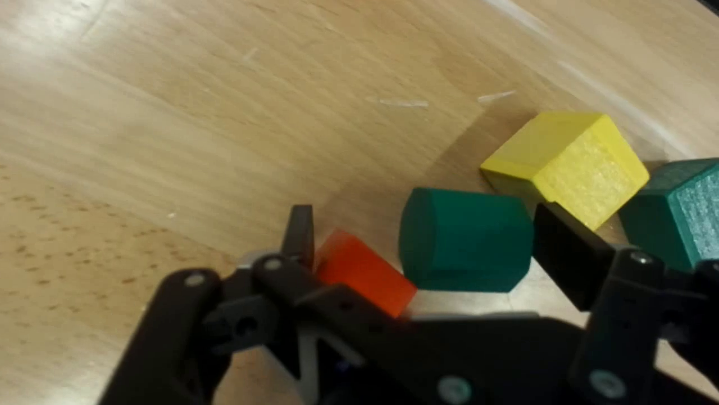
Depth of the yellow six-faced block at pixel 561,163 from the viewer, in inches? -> It's about 6.0 in away.
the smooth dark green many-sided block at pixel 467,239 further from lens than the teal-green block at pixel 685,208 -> No.
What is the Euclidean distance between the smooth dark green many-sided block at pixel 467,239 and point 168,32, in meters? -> About 0.133 m apart.
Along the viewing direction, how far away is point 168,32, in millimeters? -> Roughly 155 mm.
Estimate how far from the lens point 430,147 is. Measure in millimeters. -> The camera is 177 mm from point 430,147.
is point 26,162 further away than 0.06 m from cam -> Yes.
